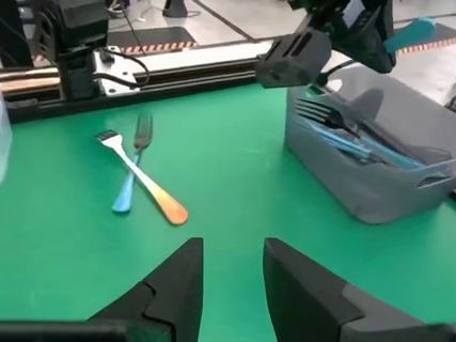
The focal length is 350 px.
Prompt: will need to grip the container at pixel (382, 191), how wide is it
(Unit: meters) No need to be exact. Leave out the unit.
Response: 0.20

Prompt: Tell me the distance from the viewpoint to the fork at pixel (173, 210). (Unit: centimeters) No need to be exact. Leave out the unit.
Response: 37

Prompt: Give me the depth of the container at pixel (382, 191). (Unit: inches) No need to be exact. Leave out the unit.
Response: 13

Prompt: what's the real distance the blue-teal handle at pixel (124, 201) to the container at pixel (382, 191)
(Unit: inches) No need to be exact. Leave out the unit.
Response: 11

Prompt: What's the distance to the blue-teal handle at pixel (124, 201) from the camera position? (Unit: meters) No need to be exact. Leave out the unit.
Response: 0.38

